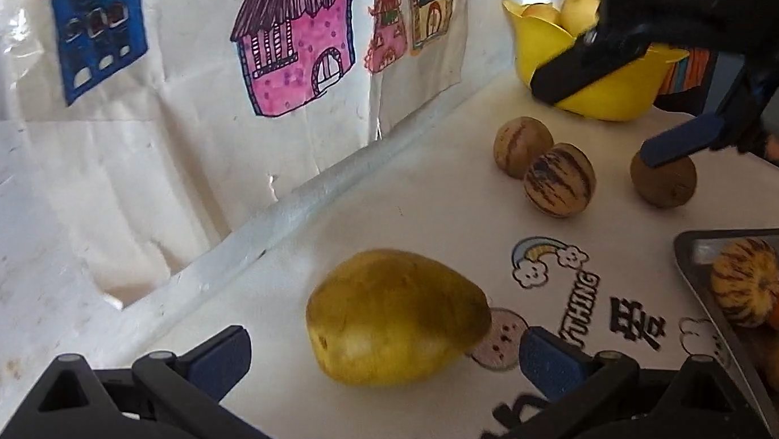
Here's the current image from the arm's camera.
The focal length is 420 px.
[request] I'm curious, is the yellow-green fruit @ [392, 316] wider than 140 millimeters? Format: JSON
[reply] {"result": false}
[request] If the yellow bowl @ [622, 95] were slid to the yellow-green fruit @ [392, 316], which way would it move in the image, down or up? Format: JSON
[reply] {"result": "down"}
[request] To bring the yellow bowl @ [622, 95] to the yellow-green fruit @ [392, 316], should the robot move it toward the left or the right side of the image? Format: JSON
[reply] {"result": "left"}
